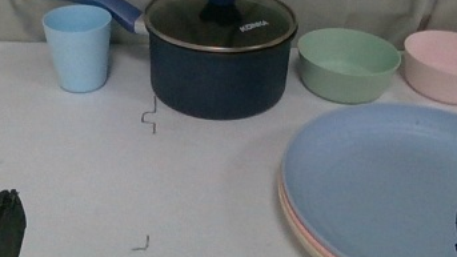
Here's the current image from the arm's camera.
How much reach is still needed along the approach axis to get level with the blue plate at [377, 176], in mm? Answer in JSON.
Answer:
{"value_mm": 299}
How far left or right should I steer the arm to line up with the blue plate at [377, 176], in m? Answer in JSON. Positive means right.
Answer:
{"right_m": 0.171}
